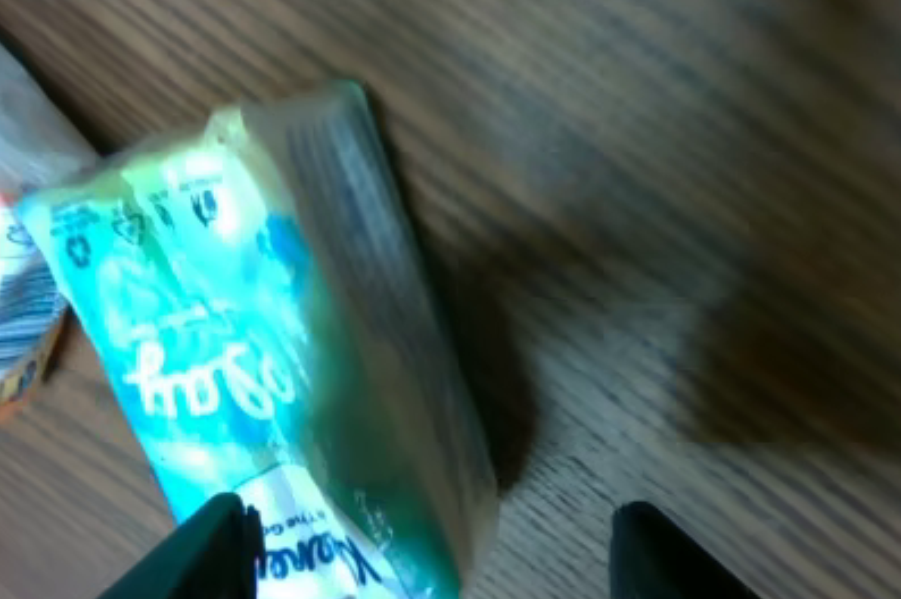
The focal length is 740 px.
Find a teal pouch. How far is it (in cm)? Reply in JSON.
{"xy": [223, 243], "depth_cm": 9.1}
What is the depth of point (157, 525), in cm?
16.8
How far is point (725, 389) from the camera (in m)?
0.100
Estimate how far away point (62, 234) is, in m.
0.101
